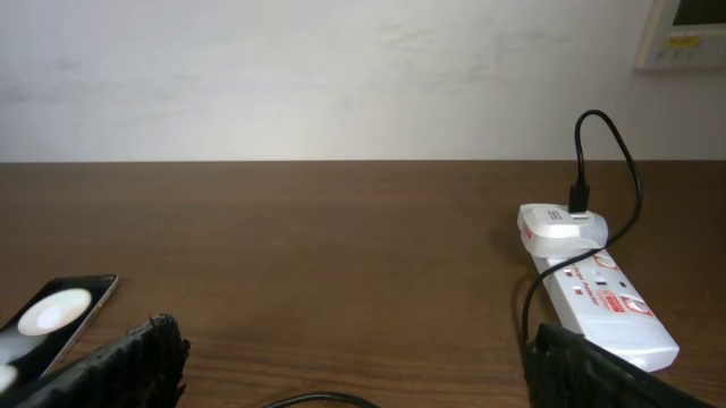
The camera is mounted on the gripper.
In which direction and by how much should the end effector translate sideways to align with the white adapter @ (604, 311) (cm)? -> right: 18.8 centimeters
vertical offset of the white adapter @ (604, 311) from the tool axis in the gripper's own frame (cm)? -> down: 12.3 centimeters
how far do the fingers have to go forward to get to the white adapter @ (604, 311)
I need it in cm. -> ~15.2 centimeters
